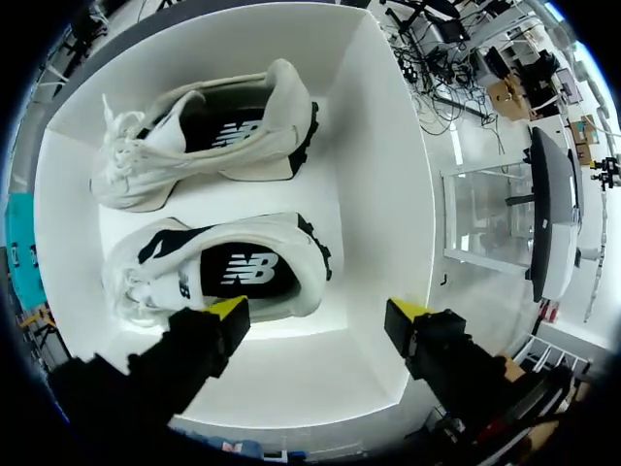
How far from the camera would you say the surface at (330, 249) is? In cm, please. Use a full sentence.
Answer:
The surface at (330, 249) sits 22.9 cm from the camera.
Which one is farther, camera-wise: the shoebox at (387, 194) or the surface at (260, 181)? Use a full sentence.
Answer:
Between the shoebox at (387, 194) and the surface at (260, 181), the greater distance from the camera belongs to the surface at (260, 181).
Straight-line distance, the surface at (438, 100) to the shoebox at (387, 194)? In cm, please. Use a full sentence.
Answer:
In the real scene, the surface at (438, 100) and the shoebox at (387, 194) are separated by 152.4 cm, point to point.
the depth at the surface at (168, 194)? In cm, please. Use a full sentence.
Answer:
In camera coordinates, the surface at (168, 194) has a depth of 19.8 cm.
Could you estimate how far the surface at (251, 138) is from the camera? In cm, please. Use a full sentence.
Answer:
In camera coordinates, the surface at (251, 138) has a depth of 12.7 cm.
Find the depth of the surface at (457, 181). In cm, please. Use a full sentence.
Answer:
The surface at (457, 181) is at a depth of 102.5 cm.
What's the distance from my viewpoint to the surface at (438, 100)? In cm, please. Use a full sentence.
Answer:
The surface at (438, 100) has a depth from the camera of 104.7 cm.
